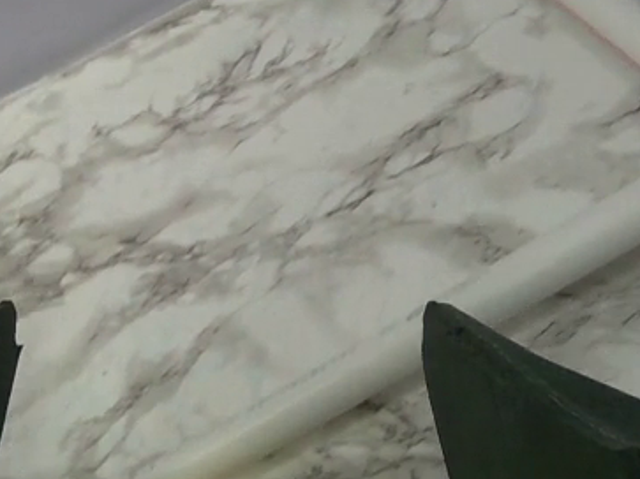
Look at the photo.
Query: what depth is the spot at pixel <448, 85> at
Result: 41.6cm
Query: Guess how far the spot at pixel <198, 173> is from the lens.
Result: 46.3cm
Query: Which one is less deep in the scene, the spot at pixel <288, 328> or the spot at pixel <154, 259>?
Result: the spot at pixel <288, 328>
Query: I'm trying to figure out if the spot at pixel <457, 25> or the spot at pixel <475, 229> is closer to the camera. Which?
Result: the spot at pixel <475, 229>
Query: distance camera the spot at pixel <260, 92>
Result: 47.4cm
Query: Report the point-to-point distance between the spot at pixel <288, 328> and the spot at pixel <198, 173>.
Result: 13.9cm
